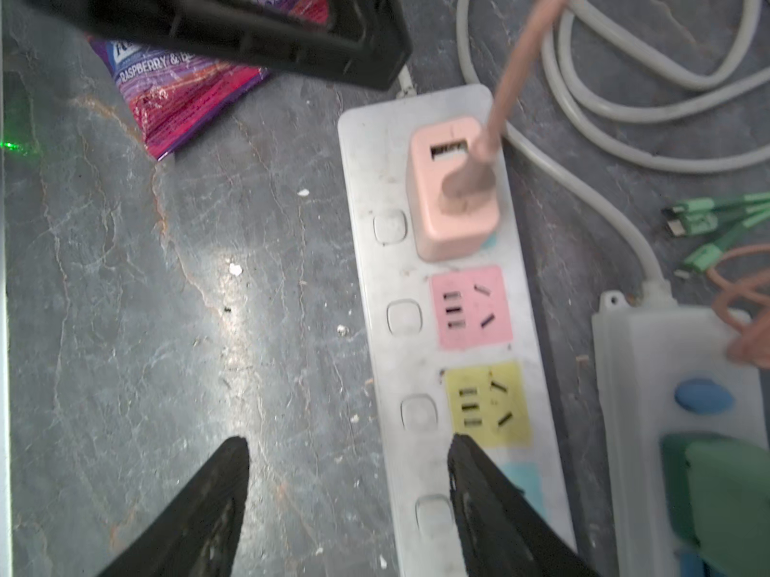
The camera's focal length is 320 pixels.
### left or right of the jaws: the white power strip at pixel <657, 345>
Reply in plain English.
Right, no doubt.

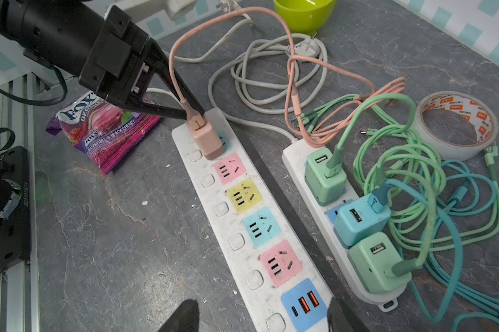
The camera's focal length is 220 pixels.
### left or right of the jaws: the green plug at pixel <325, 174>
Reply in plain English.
Right, no doubt.

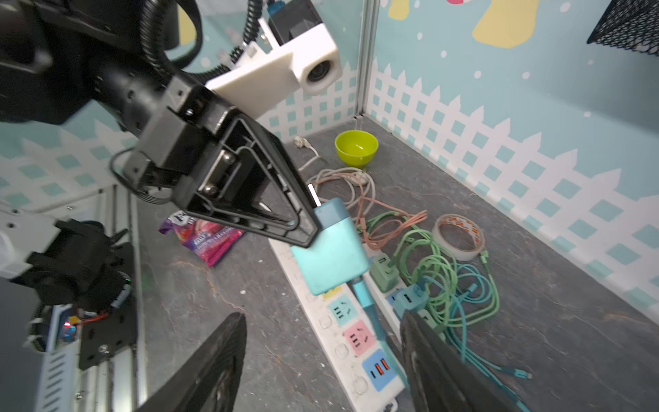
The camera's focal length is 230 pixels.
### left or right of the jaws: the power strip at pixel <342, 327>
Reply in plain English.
Right, no doubt.

